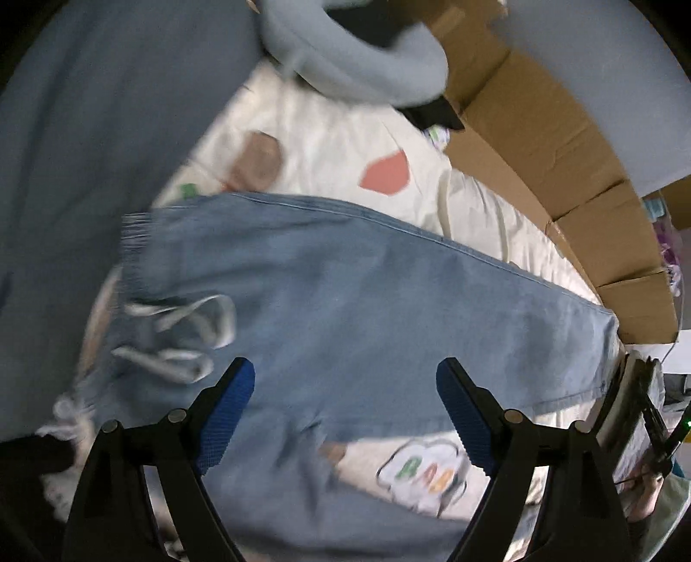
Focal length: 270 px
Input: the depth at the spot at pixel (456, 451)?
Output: Approx. 40.7 centimetres
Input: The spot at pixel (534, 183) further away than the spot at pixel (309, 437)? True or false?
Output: True
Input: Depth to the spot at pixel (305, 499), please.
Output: Approx. 31.5 centimetres
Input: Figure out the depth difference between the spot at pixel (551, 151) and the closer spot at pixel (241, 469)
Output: Approx. 7.2 centimetres
